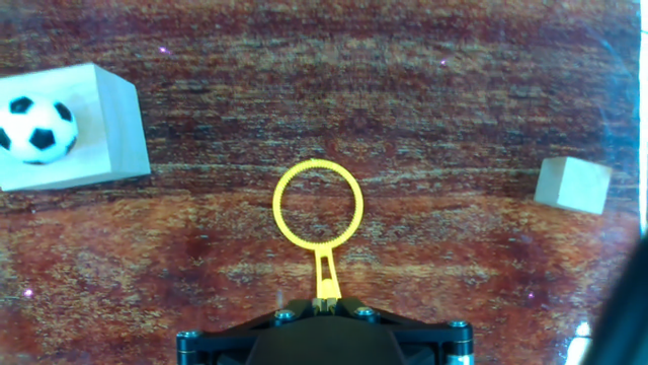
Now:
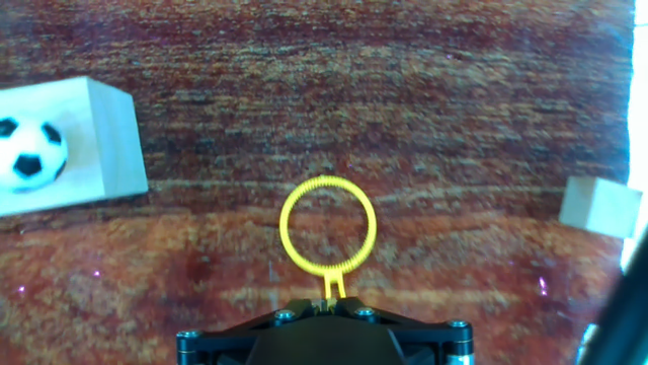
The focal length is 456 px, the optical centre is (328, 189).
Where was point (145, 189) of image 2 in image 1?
[147, 170]
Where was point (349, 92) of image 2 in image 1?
[337, 81]
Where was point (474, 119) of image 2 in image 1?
[453, 105]
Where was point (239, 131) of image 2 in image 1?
[234, 117]
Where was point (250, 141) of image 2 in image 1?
[245, 127]
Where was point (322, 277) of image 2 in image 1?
[313, 252]
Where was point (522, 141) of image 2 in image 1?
[499, 125]
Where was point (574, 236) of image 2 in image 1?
[549, 214]
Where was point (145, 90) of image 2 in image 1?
[146, 80]
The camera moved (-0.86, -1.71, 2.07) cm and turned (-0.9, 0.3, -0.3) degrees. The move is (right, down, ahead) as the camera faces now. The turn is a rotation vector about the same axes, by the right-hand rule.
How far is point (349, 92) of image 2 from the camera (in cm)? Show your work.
In image 1: (337, 81)
Lens distortion: small
Without the rotation = (337, 81) rotated by (0.9, -0.3, 0.3) degrees = (335, 73)
Parallax in y = 73 - 92 = -19 px
Pixels from centre = 73 - 189 = -116 px
Depth = (focal length * move down - pixels from centre * move ahead) / parallax = (456 * (-1.71) - (-116) * 2.07) / (-19) = (-779.76 - (-240.12)) / (-19) = -539.64 / (-19) = 28.4 cm
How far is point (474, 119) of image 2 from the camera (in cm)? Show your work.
In image 1: (453, 105)
Lens distortion: small
Without the rotation = (453, 105) rotated by (0.9, -0.3, 0.3) degrees = (451, 98)
Parallax in x = 451 - 474 = -23 px
Pixels from centre = 451 - 328 = 123 px
Depth = (focal length * move right - pixels from centre * move ahead) / parallax = (456 * (-0.86) - 123 * 2.07) / (-23) = (-392.16 - 254.61) / (-23) = -646.77 / (-23) = 28.1 cm
